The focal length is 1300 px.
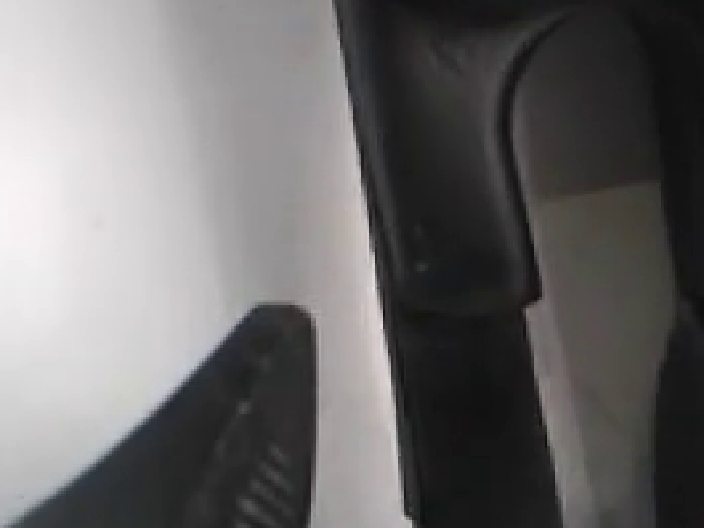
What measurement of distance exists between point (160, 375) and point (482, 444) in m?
0.059

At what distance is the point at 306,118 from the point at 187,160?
1.6 centimetres

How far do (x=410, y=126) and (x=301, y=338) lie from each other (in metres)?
0.027

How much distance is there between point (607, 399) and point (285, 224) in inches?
2.04

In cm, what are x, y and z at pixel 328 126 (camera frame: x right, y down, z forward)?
(-0.3, -1.8, 17.4)

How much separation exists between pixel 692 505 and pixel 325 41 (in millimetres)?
84

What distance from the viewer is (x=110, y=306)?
0.573 feet

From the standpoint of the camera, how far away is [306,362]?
11.7 centimetres

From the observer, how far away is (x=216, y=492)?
86mm

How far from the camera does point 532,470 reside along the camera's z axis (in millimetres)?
134

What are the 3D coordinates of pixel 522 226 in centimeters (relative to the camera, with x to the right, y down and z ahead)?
(1.8, -0.4, 13.6)

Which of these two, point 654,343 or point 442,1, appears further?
point 654,343

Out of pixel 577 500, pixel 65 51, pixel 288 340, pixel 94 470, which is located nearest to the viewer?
pixel 94 470

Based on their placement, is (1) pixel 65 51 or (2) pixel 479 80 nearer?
(2) pixel 479 80

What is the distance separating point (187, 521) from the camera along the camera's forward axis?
0.082 meters

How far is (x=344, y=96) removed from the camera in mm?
173

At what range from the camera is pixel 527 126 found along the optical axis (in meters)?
0.172

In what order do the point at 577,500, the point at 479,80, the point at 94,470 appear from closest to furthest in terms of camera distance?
the point at 94,470, the point at 479,80, the point at 577,500

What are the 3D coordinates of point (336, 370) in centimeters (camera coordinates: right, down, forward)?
(-0.2, 1.4, 18.1)

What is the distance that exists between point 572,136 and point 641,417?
42 mm

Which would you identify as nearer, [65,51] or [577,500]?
[65,51]

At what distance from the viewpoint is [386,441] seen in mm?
184

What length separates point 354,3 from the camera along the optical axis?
127 millimetres
